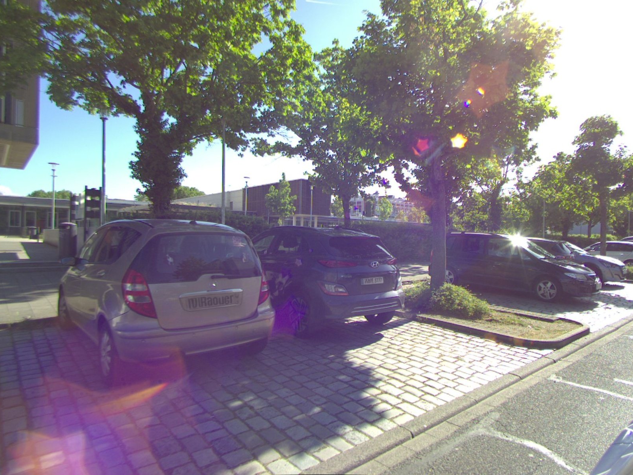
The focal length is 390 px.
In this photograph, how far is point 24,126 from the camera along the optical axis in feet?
56.7

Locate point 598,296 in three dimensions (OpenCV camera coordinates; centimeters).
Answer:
(727, 147, 1004)

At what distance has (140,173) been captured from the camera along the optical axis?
1210 cm

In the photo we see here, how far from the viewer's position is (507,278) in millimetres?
9984

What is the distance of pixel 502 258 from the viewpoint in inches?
398

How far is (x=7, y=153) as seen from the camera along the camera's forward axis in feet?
66.4

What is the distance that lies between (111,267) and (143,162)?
933 cm

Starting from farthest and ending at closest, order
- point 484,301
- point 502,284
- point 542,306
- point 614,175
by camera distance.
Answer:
1. point 614,175
2. point 502,284
3. point 484,301
4. point 542,306

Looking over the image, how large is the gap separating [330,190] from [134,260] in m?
15.8

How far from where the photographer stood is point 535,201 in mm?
27038

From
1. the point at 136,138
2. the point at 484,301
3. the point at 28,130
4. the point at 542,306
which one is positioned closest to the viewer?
the point at 542,306

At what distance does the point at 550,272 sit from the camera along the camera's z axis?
9.41 meters

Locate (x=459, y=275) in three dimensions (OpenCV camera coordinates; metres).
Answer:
(4.06, 1.04, 11.12)

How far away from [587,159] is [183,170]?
47.6ft

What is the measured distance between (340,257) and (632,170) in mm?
14743

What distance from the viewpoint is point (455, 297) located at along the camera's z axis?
7276mm

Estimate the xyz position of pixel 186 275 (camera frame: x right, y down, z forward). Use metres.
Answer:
(-1.25, 0.36, 3.82)

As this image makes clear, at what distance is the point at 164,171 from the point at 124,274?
32.2 ft

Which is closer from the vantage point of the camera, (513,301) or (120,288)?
(120,288)

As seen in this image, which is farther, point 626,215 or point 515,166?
point 626,215

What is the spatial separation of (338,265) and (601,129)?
15.2 metres

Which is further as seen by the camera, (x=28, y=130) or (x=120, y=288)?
(x=28, y=130)

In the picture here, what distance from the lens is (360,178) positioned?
17205 millimetres
